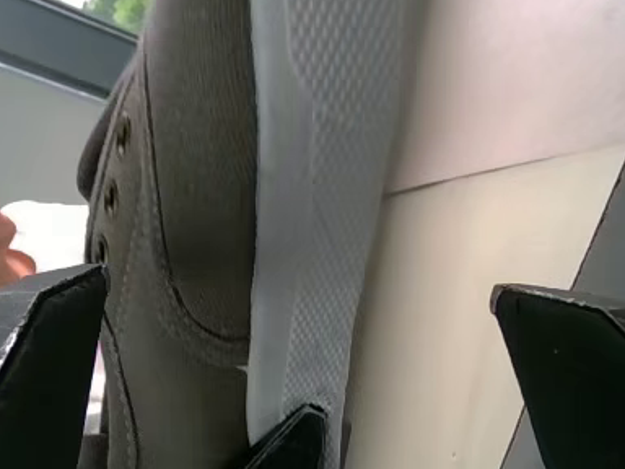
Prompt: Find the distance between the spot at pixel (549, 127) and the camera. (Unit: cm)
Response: The spot at pixel (549, 127) sits about 33.4 cm away.

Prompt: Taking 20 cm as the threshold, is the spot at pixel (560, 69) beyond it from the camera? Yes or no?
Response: yes

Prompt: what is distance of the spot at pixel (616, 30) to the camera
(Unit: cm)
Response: 31.4 cm from the camera.

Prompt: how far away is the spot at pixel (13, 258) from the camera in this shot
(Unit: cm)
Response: Its depth is about 87.6 cm.

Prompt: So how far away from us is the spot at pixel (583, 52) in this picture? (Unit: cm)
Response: Depth: 32.9 cm.

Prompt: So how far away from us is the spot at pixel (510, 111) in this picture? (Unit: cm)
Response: About 36.3 cm from the camera.

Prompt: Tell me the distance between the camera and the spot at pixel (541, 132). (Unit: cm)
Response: About 33.7 cm.

